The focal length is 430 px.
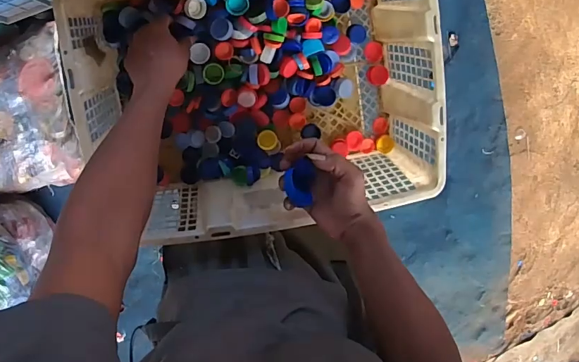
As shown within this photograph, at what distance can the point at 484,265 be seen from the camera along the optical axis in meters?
1.625

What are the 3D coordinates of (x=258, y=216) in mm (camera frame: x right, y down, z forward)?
(-42, 49, 594)

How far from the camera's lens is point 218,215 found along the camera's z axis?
1.914 feet

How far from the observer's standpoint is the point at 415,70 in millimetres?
600

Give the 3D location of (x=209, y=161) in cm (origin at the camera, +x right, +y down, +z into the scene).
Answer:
(-12.5, -3.1, 67.3)

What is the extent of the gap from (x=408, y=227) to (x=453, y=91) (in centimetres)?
50.7

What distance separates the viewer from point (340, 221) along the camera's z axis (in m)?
0.521

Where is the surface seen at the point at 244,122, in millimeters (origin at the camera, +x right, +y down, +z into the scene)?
(-70, -90, 662)

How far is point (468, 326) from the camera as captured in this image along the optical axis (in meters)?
1.675

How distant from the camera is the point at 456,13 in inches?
53.98

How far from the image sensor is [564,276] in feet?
5.752

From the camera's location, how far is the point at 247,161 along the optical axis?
26.13 inches

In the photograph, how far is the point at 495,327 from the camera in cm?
172.8
